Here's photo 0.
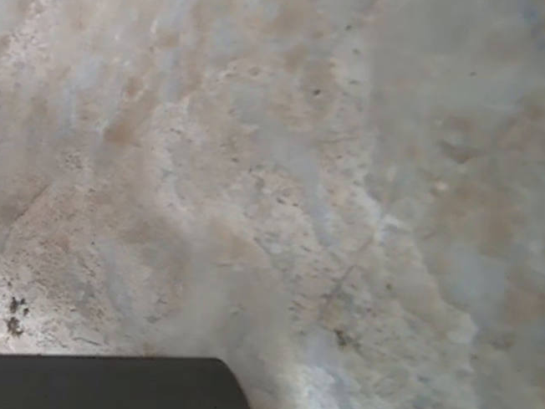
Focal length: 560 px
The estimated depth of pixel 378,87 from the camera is 5.0 inches.
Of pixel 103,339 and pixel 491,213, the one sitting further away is pixel 103,339.
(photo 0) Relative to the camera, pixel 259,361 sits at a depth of 5.2 inches.
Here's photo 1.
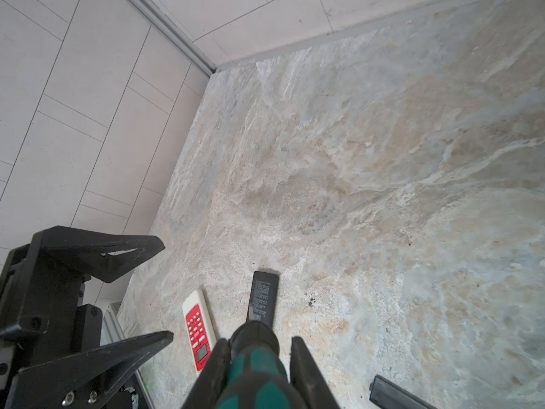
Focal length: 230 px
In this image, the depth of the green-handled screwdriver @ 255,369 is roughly 2.6 inches.
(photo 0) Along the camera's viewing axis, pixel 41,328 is 5.9 inches out.
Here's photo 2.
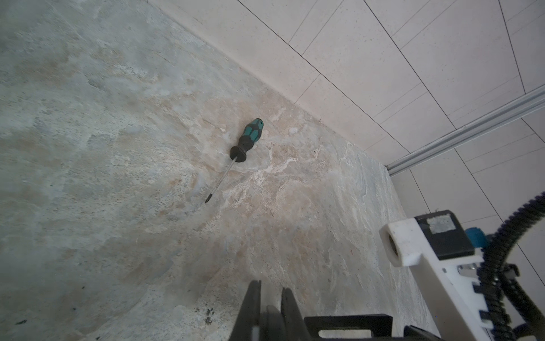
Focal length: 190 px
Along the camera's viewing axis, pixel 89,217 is 5.9 inches out.
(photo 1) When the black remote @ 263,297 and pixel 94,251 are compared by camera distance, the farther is the black remote @ 263,297.
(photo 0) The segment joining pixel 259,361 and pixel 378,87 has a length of 2.3 inches.
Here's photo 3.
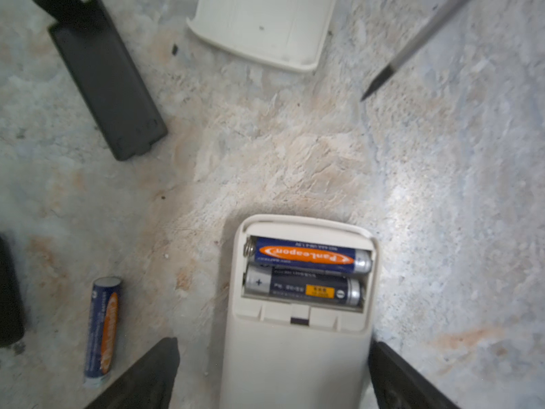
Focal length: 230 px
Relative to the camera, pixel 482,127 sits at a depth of 3.6 inches.
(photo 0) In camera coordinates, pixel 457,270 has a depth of 4.9 inches.
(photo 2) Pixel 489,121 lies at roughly 20.4 inches from the camera.
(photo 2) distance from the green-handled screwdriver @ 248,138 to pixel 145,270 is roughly 7.1 inches
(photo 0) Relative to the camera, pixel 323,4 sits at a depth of 5.1 inches.
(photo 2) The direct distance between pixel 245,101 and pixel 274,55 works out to 5.5 inches.
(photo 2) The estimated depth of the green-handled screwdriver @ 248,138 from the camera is 10.4 inches.
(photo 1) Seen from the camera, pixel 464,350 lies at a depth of 8.2 inches.
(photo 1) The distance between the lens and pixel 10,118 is 17.8 inches.
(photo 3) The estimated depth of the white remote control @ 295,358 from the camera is 3.2 inches.
